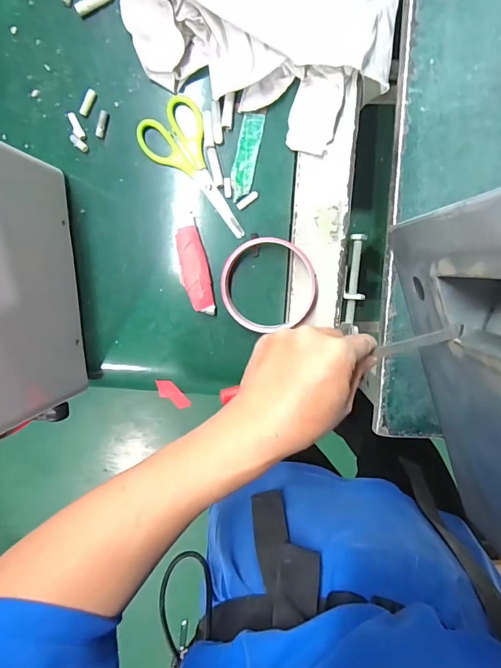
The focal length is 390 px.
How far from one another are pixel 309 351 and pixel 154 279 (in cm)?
19.9

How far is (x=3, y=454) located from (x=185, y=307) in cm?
137.2

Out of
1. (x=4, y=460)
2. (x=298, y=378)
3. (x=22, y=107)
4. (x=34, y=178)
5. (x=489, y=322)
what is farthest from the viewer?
(x=4, y=460)

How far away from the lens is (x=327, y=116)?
32.5cm

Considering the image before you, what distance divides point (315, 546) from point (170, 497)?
0.591 feet

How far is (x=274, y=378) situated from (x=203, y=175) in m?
0.219

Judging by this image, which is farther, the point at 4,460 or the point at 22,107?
the point at 4,460

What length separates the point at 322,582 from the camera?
30.5cm

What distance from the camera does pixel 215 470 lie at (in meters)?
0.212

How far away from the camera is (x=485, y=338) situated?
0.892 ft

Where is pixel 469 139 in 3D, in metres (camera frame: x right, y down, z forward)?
(0.197, -0.175, 0.349)

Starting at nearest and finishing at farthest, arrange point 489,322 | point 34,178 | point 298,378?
point 298,378 < point 489,322 < point 34,178

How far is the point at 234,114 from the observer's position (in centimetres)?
34.2

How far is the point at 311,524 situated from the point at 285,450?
18.1 cm

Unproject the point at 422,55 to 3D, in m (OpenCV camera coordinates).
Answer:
(0.149, -0.242, 0.337)

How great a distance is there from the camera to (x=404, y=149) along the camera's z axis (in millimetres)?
349

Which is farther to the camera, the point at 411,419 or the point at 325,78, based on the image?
the point at 411,419

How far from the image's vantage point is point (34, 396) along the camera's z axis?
30.5 cm

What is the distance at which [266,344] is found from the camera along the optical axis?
24.6 cm

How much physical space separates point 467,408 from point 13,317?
1.153 feet

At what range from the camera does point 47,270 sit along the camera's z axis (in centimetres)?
32.2

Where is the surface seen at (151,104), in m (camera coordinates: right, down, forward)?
(-0.088, -0.205, 0.345)

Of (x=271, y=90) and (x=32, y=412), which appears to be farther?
(x=271, y=90)
